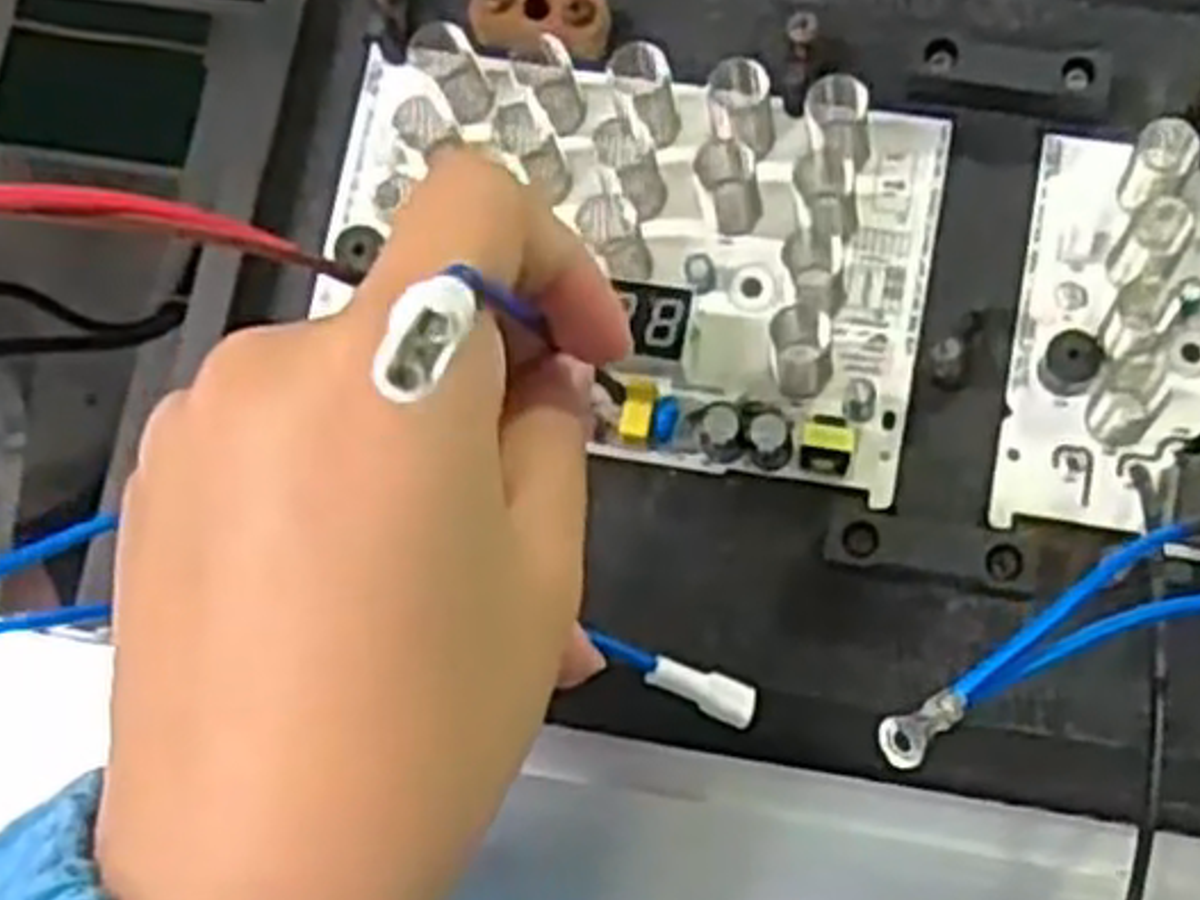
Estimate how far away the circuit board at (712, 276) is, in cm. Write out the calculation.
Edges: (334, 192), (926, 300)
True span ≈ 13.4 cm
Apparent span = √((926 - 334)² + (300 - 192)²) = 602 px
Focal length ≈ 1470 px
Distance from the camera = focal length × true span / apparent span = 1470 × 13.4 / 602 = 32.7 cm
